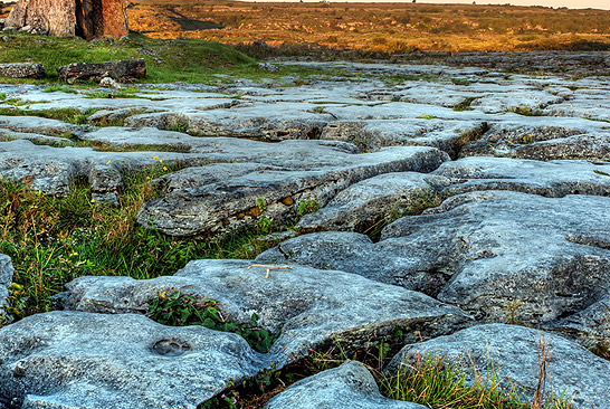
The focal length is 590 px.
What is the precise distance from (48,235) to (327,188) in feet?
8.56

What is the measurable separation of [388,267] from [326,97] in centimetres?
866

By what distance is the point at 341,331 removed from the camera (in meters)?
3.02

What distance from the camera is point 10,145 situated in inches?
264

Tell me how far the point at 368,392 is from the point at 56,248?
291 cm

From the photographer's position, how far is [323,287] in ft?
11.7

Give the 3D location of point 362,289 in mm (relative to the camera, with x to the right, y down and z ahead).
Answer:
(327, 504, 3540)

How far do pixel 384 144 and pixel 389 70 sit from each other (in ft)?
51.8

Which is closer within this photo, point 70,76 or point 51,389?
point 51,389

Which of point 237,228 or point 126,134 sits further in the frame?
point 126,134

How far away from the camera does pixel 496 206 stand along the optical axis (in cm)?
487

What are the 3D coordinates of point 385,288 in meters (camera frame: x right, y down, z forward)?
(0.47, 0.50, 3.59)

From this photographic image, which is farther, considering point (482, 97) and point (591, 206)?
point (482, 97)

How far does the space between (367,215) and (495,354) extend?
7.96 feet

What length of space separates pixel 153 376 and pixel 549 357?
179cm

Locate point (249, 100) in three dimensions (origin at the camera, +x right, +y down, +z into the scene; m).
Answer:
(-1.11, -2.05, 11.70)

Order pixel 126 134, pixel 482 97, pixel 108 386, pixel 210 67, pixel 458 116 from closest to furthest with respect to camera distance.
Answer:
pixel 108 386
pixel 126 134
pixel 458 116
pixel 482 97
pixel 210 67

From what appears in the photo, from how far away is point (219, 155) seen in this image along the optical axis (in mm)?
6576

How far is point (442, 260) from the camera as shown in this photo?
4.17 m

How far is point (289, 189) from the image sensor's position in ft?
18.2

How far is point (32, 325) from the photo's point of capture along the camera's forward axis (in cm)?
292

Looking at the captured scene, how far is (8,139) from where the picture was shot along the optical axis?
24.6ft

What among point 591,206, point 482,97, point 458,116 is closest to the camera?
point 591,206
